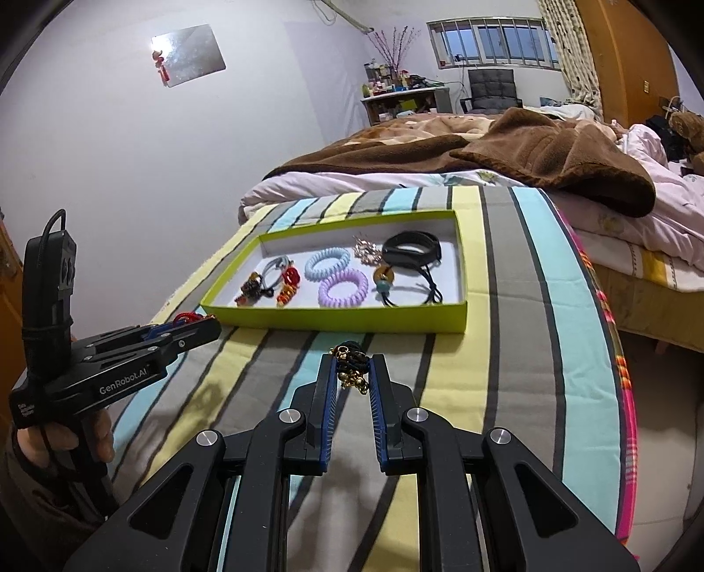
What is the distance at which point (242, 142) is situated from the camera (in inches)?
51.41

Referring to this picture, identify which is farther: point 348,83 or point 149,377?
point 348,83

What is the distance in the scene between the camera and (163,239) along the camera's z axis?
3.569 feet

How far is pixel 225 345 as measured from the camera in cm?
26.4

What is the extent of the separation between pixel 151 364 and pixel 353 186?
0.623m

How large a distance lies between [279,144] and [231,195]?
1.603ft

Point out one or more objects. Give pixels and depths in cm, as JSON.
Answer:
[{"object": "lime-green tray", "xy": [352, 318], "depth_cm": 21.6}]

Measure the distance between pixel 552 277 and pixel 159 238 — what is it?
1449 millimetres

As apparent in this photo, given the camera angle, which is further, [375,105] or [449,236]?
[375,105]

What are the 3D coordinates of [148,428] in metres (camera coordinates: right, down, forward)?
(-0.209, 0.138, 0.197)

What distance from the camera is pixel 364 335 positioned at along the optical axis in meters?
0.226

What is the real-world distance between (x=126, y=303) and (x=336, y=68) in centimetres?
229.9

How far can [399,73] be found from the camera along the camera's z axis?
194.9 centimetres

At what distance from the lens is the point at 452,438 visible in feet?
0.218

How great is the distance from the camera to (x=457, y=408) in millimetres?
156

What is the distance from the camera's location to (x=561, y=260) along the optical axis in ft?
0.693

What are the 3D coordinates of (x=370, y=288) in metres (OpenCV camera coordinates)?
(0.020, -0.007, 0.265)

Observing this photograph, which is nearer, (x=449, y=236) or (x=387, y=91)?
(x=449, y=236)
